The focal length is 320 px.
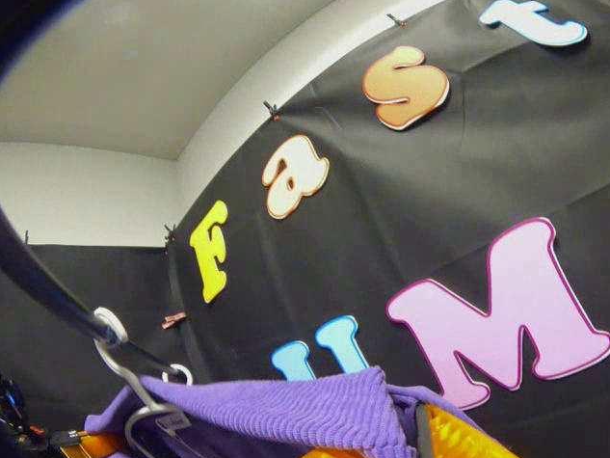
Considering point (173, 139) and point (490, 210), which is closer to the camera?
point (490, 210)

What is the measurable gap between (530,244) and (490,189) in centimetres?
12.8

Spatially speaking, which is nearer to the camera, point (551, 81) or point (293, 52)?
point (551, 81)

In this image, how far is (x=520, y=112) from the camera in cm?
41.7

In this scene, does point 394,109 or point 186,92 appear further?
point 186,92

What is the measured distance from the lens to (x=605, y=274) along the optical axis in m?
0.276

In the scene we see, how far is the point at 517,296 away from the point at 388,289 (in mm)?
238

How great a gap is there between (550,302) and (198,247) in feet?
3.660

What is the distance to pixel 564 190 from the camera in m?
0.346

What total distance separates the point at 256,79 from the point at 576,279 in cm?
211.2

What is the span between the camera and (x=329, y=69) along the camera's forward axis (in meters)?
0.831

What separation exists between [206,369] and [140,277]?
52.6 cm

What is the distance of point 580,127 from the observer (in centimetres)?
33.3

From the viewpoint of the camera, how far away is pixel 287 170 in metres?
0.835

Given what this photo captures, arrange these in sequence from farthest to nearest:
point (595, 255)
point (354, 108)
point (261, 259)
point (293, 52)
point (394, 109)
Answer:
point (293, 52)
point (261, 259)
point (354, 108)
point (394, 109)
point (595, 255)

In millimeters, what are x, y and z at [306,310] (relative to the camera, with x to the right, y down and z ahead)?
(-1, 210, 684)

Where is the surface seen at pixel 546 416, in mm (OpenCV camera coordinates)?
(359, 343, 286)

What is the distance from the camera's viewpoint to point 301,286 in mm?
711

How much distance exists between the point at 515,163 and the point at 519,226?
0.416 feet

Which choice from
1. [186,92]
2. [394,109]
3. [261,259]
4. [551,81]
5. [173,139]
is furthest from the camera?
[173,139]

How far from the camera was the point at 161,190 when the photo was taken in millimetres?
2149

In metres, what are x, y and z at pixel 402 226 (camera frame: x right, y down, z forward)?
(0.179, -0.007, 0.548)

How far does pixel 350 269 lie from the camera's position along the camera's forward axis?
61.7cm
